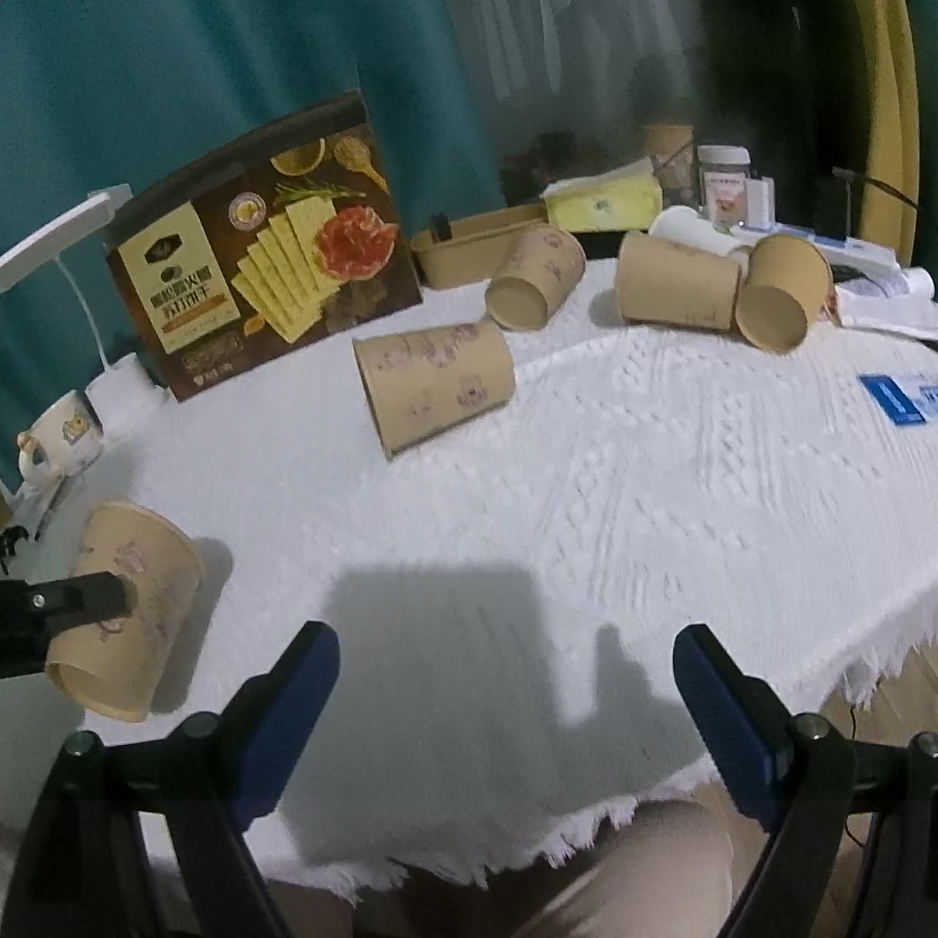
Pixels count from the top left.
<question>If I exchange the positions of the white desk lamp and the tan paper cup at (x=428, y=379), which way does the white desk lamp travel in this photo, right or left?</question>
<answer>right</answer>
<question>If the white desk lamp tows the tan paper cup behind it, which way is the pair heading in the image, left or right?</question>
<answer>left</answer>
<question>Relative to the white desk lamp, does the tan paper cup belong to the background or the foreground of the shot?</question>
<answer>the foreground</answer>
